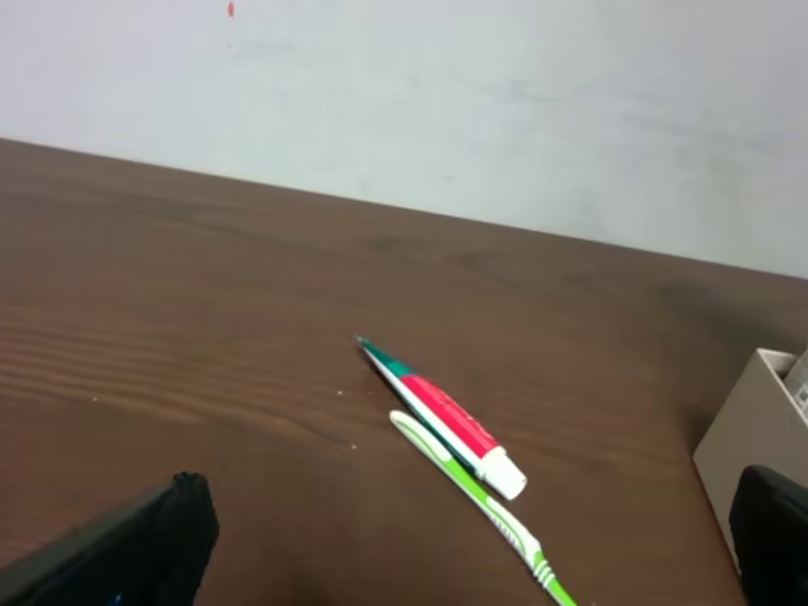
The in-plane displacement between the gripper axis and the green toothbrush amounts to 1.3 inches to the right and 6.2 inches down.
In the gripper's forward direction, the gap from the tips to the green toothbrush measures 4.8 inches.
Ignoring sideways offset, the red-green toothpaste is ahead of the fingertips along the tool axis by 7.4 inches.
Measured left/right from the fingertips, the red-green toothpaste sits 0.3 inches to the left.
